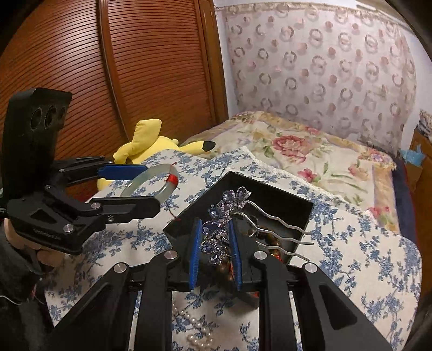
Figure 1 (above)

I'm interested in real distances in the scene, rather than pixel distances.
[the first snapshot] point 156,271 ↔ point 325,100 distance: 201cm
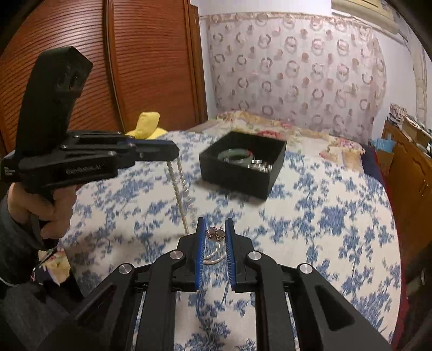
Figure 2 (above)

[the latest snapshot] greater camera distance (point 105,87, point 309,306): point 105,87
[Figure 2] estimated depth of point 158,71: 90cm
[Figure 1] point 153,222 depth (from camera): 26cm
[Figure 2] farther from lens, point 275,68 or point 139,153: point 275,68
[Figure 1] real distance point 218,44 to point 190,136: 143cm
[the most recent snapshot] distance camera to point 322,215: 22cm
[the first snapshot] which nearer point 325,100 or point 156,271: point 156,271
